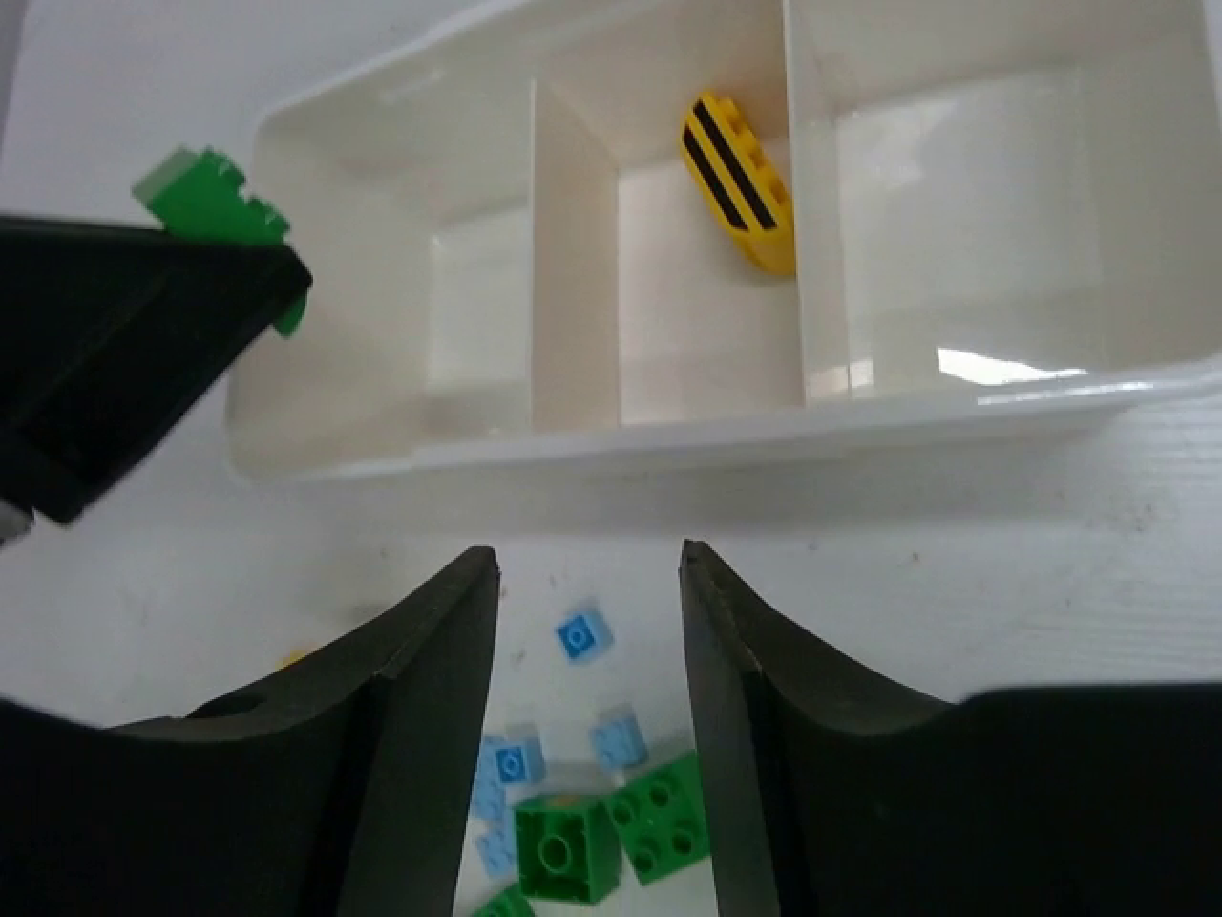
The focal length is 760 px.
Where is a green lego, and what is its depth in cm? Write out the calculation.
Position in the image: (659, 820)
Edges: (647, 774), (689, 863)
Apparent size = sqrt((689 - 647)**2 + (863 - 774)**2) = 98 px
True size ~ 3.1 cm
Depth = focal length * true size / apparent size = 760 * 3.1 / 98 = 24.0 cm
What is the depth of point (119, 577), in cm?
44.0
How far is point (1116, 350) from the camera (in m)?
0.221
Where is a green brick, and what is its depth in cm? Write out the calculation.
Position in the image: (193, 191)
Edges: (166, 160), (243, 243)
Apparent size = sqrt((243 - 166)**2 + (243 - 160)**2) = 113 px
True size ~ 2.9 cm
Depth = focal length * true size / apparent size = 760 * 2.9 / 113 = 19.5 cm
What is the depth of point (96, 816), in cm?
4.2
